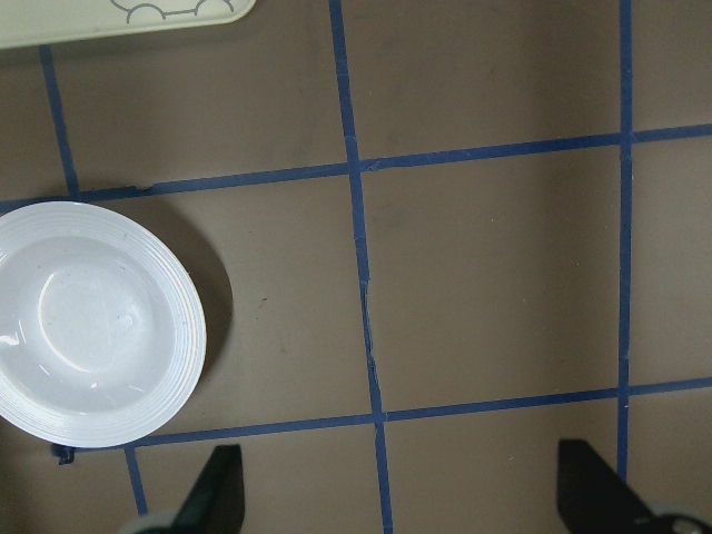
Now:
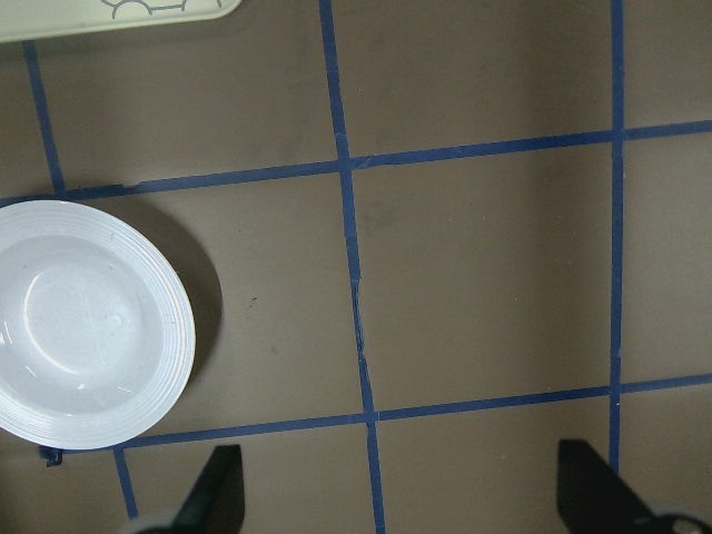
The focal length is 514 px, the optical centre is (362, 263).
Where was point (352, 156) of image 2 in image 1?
[361, 158]
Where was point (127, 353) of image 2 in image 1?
[138, 352]
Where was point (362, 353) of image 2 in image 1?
[370, 354]
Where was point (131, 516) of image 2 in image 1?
[141, 514]
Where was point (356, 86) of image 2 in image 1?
[366, 89]
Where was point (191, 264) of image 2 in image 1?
[202, 265]
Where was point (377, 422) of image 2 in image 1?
[385, 422]
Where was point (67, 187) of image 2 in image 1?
[81, 189]
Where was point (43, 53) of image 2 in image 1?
[59, 58]
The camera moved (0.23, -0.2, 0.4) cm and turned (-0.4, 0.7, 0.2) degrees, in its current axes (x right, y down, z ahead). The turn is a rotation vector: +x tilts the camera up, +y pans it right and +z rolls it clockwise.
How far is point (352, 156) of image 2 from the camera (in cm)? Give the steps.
Match in image 1: (361, 158)
Lens distortion: small
Corrected for the turn = (361, 158) rotated by (0.4, -0.7, -0.2) degrees = (354, 154)
Disparity in x = 354 - 352 = 2 px, too small to triangulate
Depth by eye ~ 44.2 cm
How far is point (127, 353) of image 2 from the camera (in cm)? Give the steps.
Match in image 1: (138, 352)
Lens distortion: small
Corrected for the turn = (138, 352) rotated by (0.4, -0.7, -0.2) degrees = (131, 350)
Disparity in x = 131 - 127 = 4 px, too small to triangulate
Depth by eye ~ 46.3 cm
